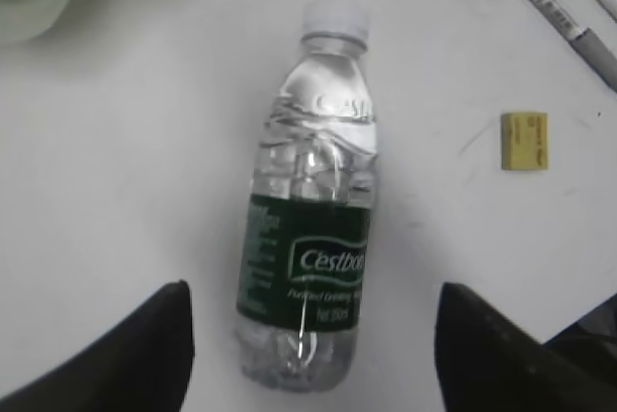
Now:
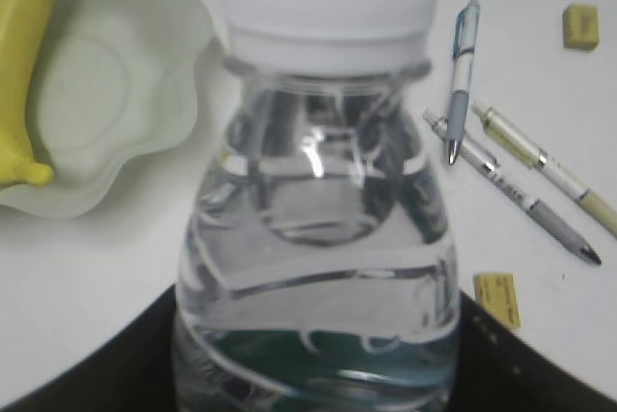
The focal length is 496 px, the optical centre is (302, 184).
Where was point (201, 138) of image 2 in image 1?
out of view
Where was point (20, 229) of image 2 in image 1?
out of view
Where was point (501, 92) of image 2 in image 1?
out of view
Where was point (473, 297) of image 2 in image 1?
[499, 137]
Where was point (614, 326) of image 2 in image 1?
out of view
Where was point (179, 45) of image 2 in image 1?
out of view
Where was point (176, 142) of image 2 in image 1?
out of view
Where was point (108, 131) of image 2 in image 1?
out of view
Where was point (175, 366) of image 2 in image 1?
on the gripper
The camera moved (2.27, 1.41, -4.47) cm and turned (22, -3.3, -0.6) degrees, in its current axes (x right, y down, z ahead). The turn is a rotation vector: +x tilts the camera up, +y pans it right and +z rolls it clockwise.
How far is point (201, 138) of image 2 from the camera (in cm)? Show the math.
Match in image 1: out of view, so can't triangulate
Estimated depth: about 34.1 cm
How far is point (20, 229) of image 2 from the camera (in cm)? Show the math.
Match in image 1: out of view, so can't triangulate
Estimated depth: about 31.5 cm
